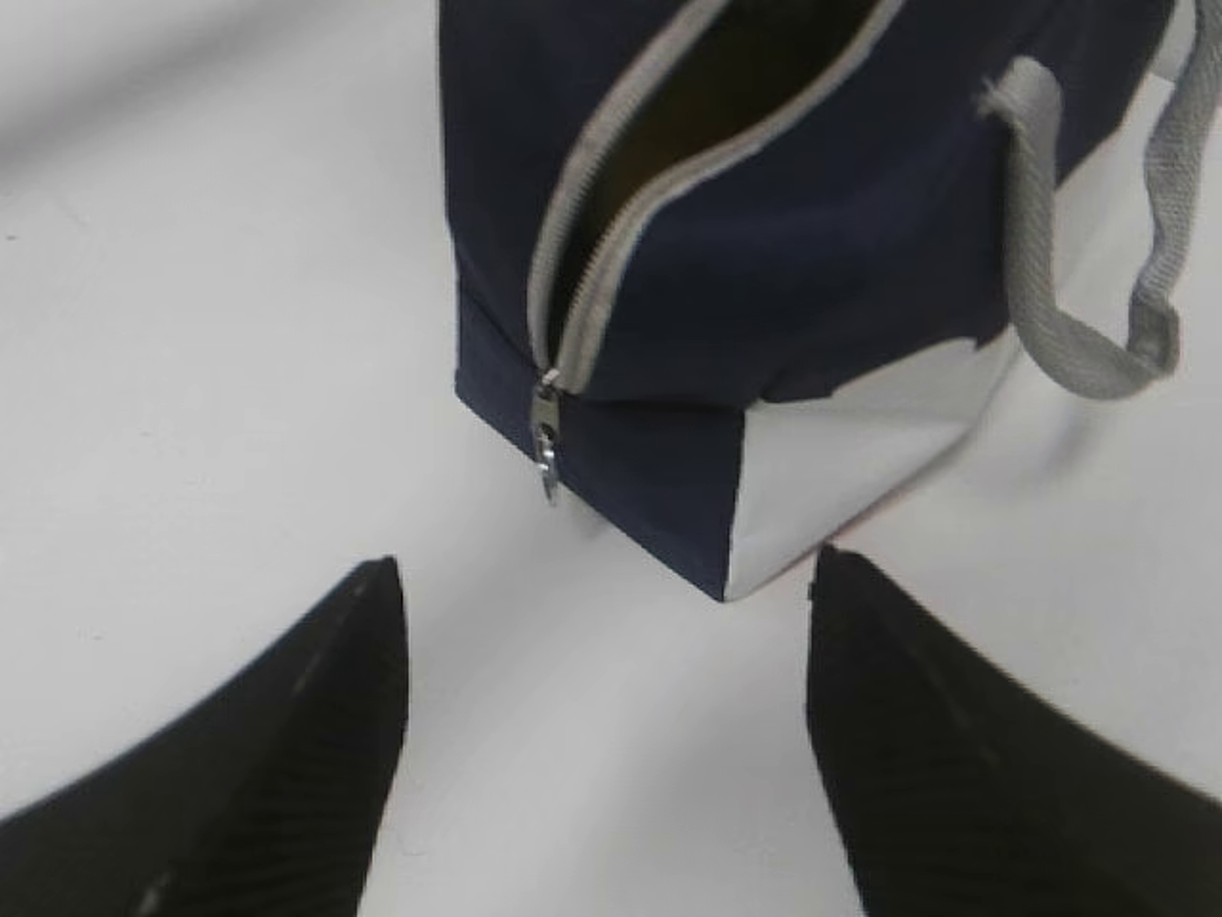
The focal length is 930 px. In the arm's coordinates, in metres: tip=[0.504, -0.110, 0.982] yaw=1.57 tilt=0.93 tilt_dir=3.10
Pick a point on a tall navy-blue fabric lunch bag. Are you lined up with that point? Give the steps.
Tall navy-blue fabric lunch bag: pixel (802, 287)
Spot straight below the gripper: (557, 810)
Offset right in the picture ≈ 0.045 m
Offset up in the picture ≈ 0.081 m
Picture right, in the arm's axes = (cos(yaw), sin(yaw)) = (cos(1.57), sin(1.57)) = (0.001, 1.000)
Picture up, in the arm's axes = (-sin(yaw), cos(yaw)) = (-1.000, 0.001)
Move = offset right * picture right + offset up * picture up = 0.045 * (0.001, 1.000) + 0.081 * (-1.000, 0.001) = (-0.081, 0.045) m
Target = tip + move = (0.504, -0.110) + (-0.081, 0.045) = (0.423, -0.065) m
Length of the move = sqrt((-0.081)^2 + 0.045^2) = 0.093 m
Lined up (within 0.02 m)? 0.093 >= 0.02, so no
